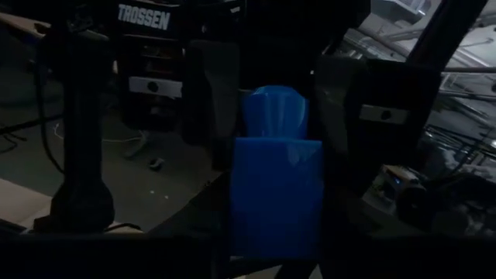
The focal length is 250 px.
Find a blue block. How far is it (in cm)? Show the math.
Position in the image: (276, 177)
Opposite edges: (276, 139), (276, 258)
Size in pixels = 258 - 139 = 119 px
Physical size ≈ 3.8 cm
Depth = focal length * physical size / size in pixels = 250 * 3.8 / 119 = 8.0 cm
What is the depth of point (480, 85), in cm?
395.3
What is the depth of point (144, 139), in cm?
276.0
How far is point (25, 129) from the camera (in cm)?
211.7
